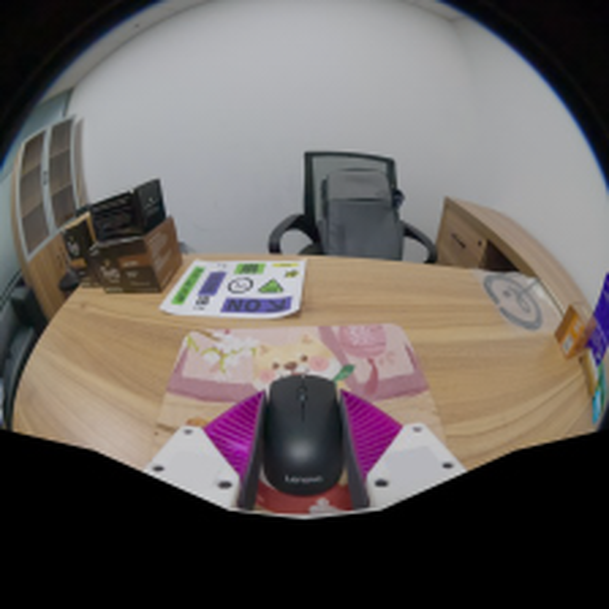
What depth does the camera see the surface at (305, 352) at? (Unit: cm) 24.6
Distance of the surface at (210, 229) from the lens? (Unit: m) 1.557
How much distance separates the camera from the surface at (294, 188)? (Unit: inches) 53.5
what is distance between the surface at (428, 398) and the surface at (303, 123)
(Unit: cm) 145.0
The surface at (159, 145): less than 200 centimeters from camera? yes
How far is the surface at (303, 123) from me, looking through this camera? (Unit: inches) 42.8
